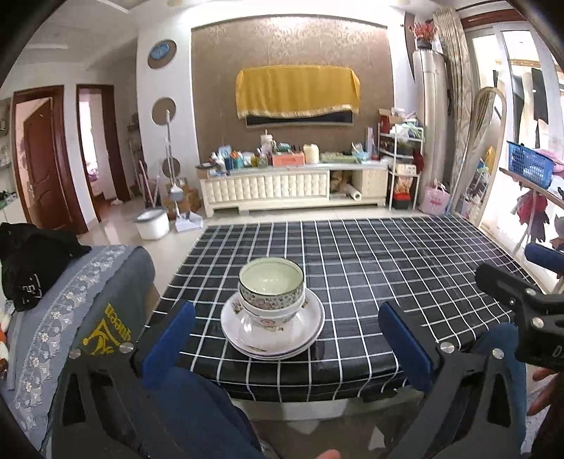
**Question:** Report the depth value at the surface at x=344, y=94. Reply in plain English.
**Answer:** 1.68 m, roughly.

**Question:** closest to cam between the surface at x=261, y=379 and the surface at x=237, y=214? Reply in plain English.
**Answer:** The surface at x=261, y=379, it seems.

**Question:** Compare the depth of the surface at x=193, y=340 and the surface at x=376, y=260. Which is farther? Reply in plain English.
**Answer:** The surface at x=376, y=260 is the farther one.

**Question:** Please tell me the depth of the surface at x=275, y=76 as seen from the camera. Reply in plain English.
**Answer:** The depth is 1.60 m.

